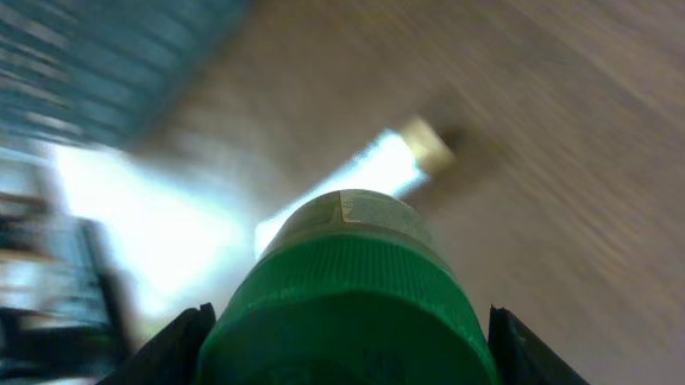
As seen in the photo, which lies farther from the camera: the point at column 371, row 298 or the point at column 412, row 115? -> point at column 412, row 115
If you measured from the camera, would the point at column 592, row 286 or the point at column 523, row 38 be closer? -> point at column 592, row 286
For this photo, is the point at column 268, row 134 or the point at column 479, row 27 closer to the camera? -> point at column 479, row 27
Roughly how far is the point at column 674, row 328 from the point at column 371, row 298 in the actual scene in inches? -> 11.7
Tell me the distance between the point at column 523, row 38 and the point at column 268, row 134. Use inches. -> 11.3
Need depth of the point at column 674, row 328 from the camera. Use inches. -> 10.2
